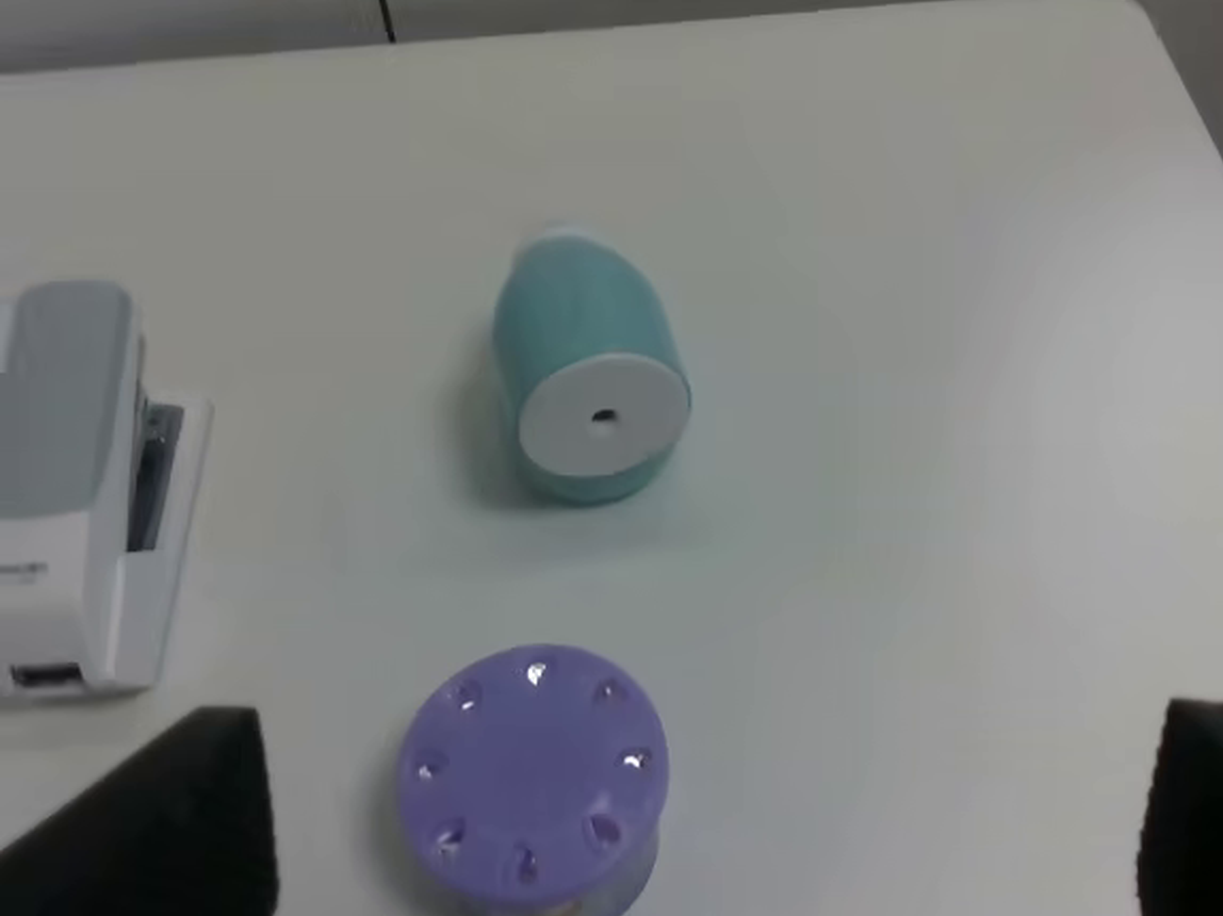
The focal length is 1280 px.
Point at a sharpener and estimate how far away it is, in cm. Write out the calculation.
Location: (589, 393)
Opposite edges: (539, 235), (625, 494)
Size in pixels = √((625 - 539)² + (494 - 235)²) = 273 px
Actual size ≈ 9.8 cm
Depth = focal length × actual size / size in pixels = 1280 × 9.8 / 273 = 45.9 cm
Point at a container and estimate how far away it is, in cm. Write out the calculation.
Location: (535, 793)
Opposite edges: (397, 796), (665, 796)
Size in pixels = 665 - 397 = 268 px
Actual size ≈ 7.4 cm
Depth = focal length × actual size / size in pixels = 1280 × 7.4 / 268 = 35.3 cm
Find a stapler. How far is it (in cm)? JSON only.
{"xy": [77, 486], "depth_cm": 40.8}
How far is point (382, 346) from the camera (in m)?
0.542
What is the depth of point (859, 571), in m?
0.459
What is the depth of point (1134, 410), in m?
0.499
